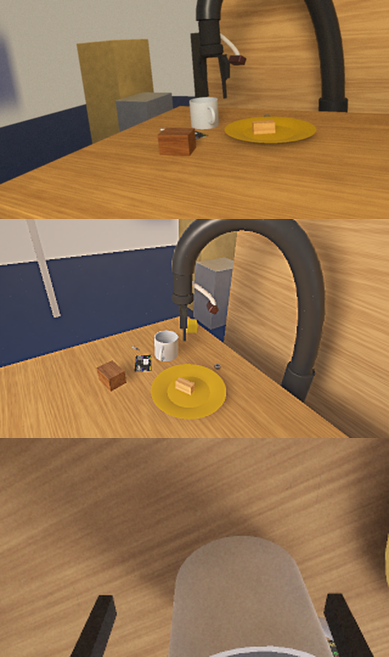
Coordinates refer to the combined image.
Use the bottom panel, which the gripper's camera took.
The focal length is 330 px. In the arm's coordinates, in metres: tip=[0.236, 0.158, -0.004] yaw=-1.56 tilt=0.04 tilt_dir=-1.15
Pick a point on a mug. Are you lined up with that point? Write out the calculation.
Mug: at (244, 616)
Going straight down, the gripper lands at: (212, 508)
Offset right in the image ≈ 0.012 m
Offset up in the image ≈ -0.019 m
Image right, in the arm's axes = (cos(yaw), sin(yaw)) = (cos(-1.56), sin(-1.56)) = (0.011, -1.000)
Image up, in the arm's axes = (-sin(yaw), cos(yaw)) = (1.000, 0.011)
Move = offset right × image right + offset up × image up = 0.012 × (0.011, -1.000) + (-0.019) × (1.000, 0.011) = (-0.019, -0.012) m
Goal = tip + move = (0.236, 0.158) + (-0.019, -0.012) = (0.217, 0.146) m
Distance to move = √((-0.019)² + (-0.012)²) = 0.022 m
Lined up (within 0.02 m)? 0.022 ≥ 0.02, so no
